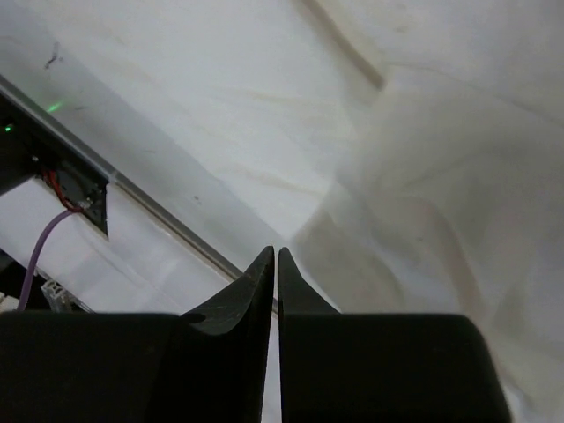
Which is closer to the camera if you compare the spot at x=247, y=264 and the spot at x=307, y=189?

the spot at x=307, y=189

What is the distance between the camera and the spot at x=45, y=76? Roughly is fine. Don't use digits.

ten inches

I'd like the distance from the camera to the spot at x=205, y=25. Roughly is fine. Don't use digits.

six inches

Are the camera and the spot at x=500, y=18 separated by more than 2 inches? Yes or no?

yes

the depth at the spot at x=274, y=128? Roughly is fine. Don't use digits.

seven inches

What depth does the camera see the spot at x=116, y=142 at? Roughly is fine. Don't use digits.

eleven inches

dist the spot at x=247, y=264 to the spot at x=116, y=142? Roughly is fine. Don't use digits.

six inches

